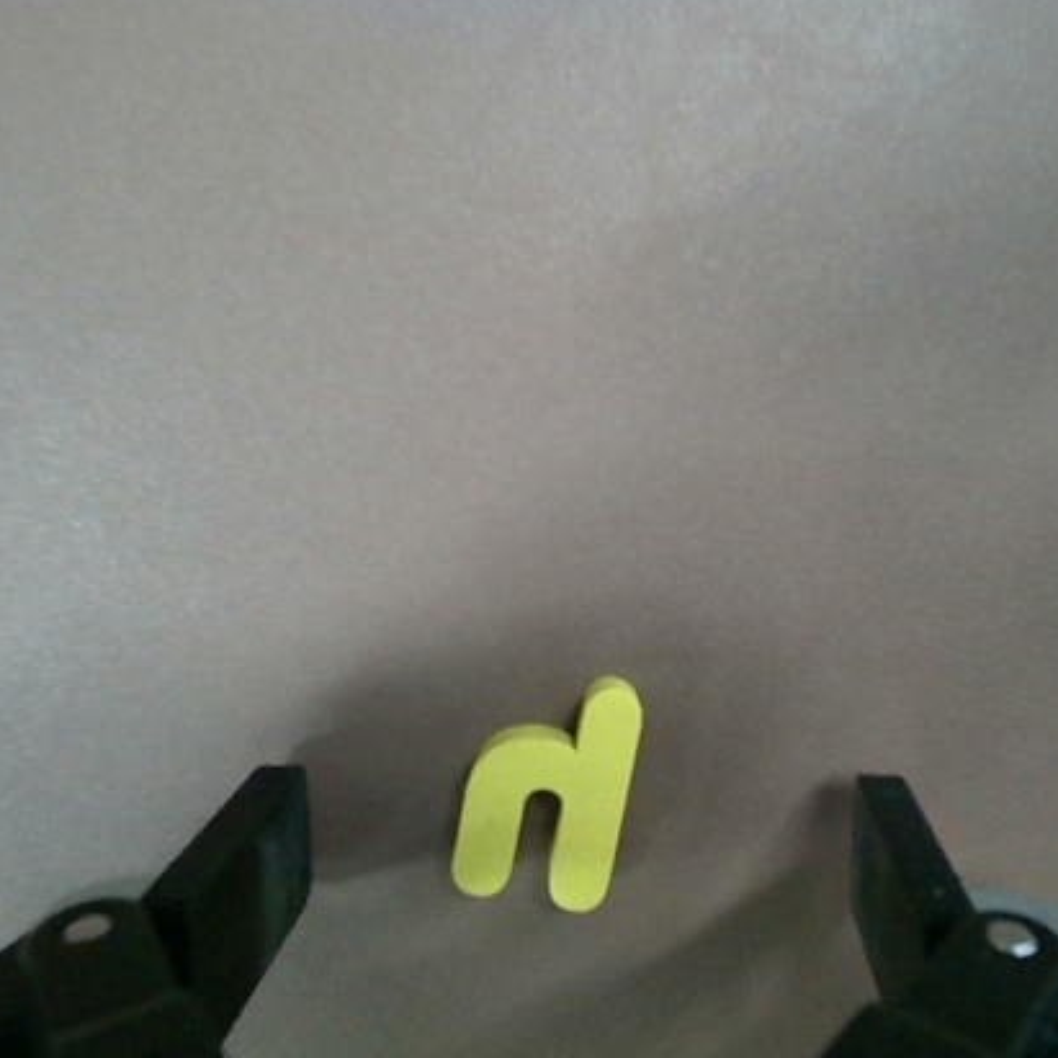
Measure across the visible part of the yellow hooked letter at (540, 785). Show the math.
Physical span ≈ 2.2 cm
Opposite edges: (474, 772), (623, 802)
Span in the image = √((623 − 474)² + (802 − 772)²) = 152 px
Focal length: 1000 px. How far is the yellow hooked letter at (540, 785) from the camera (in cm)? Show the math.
Distance from the camera = focal length × physical span / span in the image = 1000 × 2.2 / 152 = 14.5 cm
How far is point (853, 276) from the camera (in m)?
0.149
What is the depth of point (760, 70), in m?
0.146
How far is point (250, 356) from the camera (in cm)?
14.4
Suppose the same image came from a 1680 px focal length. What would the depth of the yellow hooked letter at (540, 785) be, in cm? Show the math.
Distance from the camera = focal length × physical span / span in the image = 1680 × 2.2 / 152 = 24.3 cm
